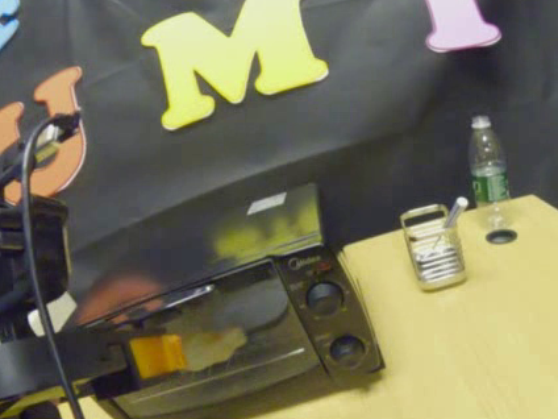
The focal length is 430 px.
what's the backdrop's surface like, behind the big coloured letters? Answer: plain black, slightly wrinkled
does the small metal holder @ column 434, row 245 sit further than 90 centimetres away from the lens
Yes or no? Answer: No.
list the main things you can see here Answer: A toaster oven, a metal holder with a pen in it, a plastic bottle, a wooden table, colourful letters on a black backdrop, and part of a robot gripper with a cable.
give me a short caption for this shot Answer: A robot gripper in front of a black toaster oven on a light wood table.
